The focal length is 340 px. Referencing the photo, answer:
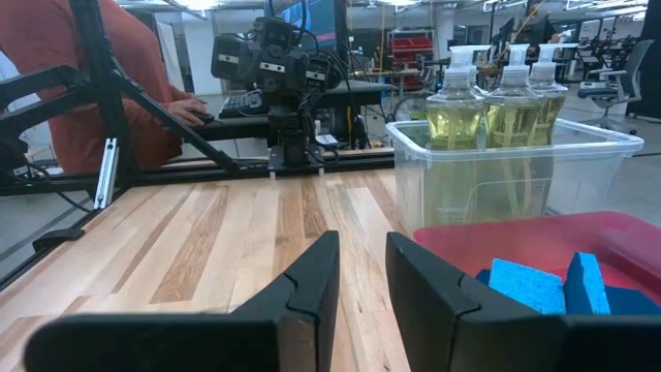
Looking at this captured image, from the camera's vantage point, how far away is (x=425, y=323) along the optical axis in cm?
7.4

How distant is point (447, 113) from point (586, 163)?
0.611 ft

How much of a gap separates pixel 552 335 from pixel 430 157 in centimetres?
33.7

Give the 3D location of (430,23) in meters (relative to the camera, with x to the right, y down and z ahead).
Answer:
(1.102, -1.852, 3.760)

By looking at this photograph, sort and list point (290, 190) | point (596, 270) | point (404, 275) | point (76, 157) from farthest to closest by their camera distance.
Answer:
point (76, 157)
point (290, 190)
point (596, 270)
point (404, 275)

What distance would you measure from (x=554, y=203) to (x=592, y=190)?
0.050 metres

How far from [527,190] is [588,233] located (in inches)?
3.25

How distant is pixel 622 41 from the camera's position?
10.893 feet

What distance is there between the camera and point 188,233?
438 mm

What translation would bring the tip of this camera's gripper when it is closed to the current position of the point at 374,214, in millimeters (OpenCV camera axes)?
(47, 19, 352)

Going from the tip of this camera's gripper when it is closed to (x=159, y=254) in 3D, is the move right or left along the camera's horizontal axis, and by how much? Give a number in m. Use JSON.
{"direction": "left", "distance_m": 0.216}

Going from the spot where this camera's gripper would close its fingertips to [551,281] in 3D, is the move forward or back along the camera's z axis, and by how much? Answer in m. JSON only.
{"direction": "forward", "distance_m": 0.168}

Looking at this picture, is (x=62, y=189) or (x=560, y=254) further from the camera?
(x=62, y=189)

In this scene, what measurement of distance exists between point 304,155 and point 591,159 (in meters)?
0.437

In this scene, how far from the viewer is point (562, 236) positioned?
387 mm

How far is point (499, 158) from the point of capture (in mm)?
370

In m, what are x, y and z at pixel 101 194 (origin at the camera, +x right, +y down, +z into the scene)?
(-0.372, 0.012, 0.534)

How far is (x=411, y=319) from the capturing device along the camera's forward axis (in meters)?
0.082

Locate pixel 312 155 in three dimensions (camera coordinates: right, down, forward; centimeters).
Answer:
(-3.9, -6.1, 65.1)

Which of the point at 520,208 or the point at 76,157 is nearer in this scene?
the point at 520,208

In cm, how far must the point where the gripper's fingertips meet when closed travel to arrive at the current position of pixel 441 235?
29.4

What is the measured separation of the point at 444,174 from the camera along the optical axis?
14.77 inches

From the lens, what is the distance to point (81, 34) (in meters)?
0.573

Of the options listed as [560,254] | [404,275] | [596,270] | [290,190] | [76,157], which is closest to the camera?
[404,275]

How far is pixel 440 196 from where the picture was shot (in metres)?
0.391

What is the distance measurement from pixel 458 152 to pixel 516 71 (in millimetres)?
122
